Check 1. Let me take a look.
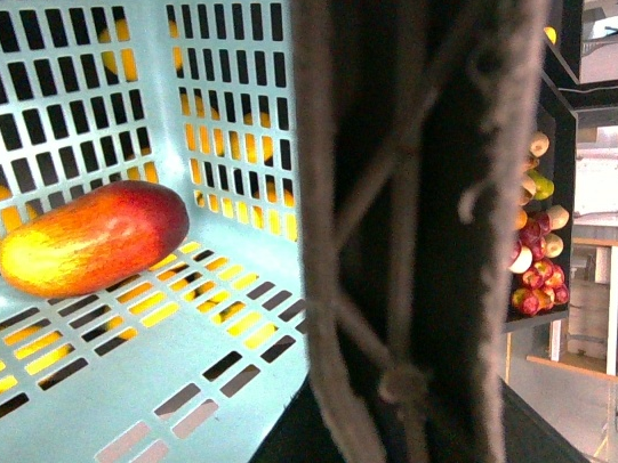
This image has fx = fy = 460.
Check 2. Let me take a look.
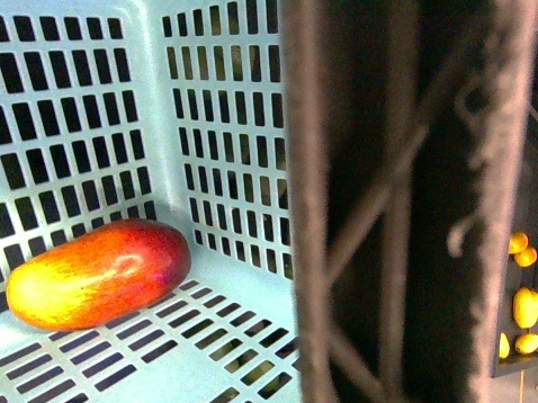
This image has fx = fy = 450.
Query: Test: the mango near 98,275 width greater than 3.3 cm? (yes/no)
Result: Yes
